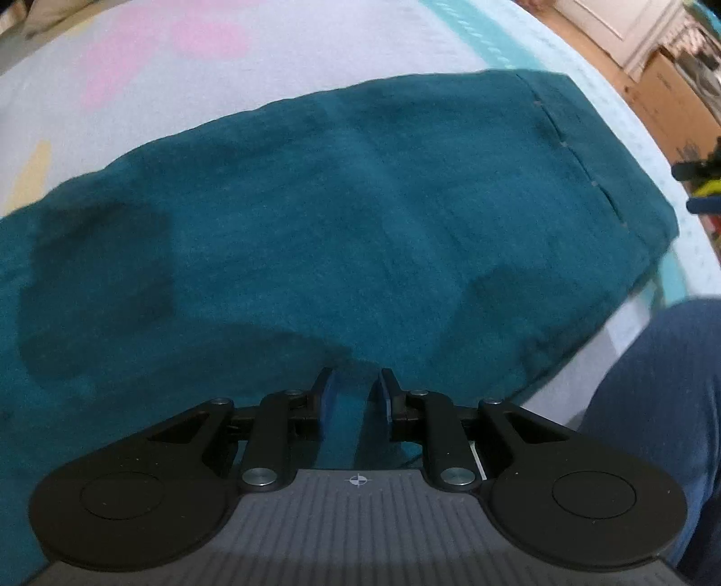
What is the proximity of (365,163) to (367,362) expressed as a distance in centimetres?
10.0

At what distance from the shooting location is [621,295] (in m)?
0.176

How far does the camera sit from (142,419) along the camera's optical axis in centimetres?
12.2

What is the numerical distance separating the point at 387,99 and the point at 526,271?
0.429ft

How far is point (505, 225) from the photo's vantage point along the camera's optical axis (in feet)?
0.565

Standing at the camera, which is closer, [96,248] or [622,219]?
[96,248]

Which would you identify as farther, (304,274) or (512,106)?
(512,106)

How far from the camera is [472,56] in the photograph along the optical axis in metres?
0.224

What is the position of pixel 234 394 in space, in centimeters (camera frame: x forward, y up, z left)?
(13.1, -3.6, 5.3)

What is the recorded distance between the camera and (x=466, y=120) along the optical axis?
189 mm

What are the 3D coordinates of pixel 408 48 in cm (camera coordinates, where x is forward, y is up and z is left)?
(22.0, 21.8, -3.9)

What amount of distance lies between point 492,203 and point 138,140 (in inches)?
8.85

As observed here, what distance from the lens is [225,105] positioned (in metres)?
0.182

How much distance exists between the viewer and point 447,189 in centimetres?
17.2

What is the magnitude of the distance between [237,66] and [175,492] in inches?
10.46

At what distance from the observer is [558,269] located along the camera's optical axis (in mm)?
171

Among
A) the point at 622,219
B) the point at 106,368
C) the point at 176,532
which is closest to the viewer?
the point at 176,532

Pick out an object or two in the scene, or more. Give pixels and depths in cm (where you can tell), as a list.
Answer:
- teal pants (361, 217): 15.7 cm
- bed sheet (189, 68): 18.6 cm
- cardboard box (667, 104)
